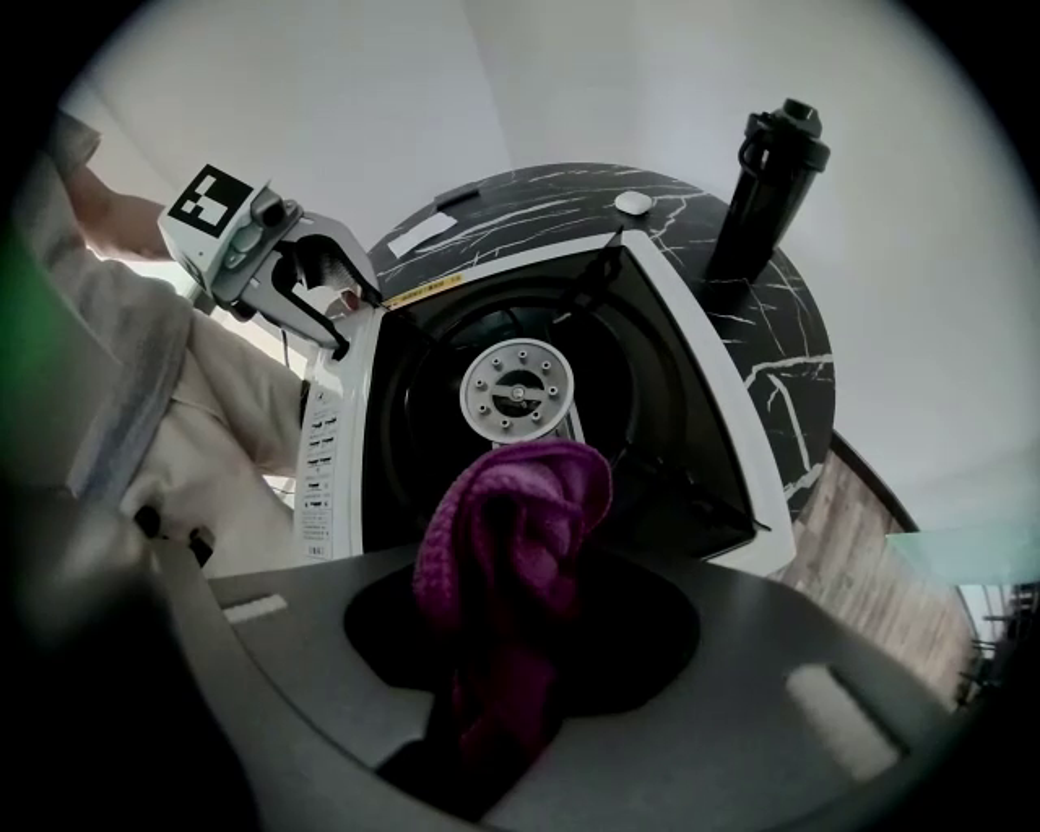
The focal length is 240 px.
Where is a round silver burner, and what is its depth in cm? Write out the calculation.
Position in the image: (517, 389)
Edges: (460, 390), (572, 390)
Size in pixels = 572 - 460 = 112 px
Real size ≈ 6.4 cm
Distance from the camera = focal length * real size / size in pixels = 240 * 6.4 / 112 = 13.7 cm
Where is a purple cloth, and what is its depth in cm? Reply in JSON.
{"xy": [493, 585], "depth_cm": 7.2}
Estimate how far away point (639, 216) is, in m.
0.290
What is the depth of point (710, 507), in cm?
9.2
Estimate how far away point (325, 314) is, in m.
0.370
